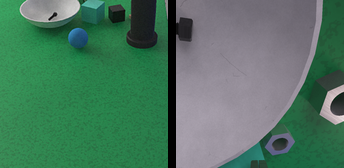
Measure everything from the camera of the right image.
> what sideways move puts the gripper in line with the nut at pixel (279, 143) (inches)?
1.0 inches to the right
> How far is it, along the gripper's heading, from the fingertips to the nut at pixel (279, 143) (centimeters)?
around 4.6 centimeters
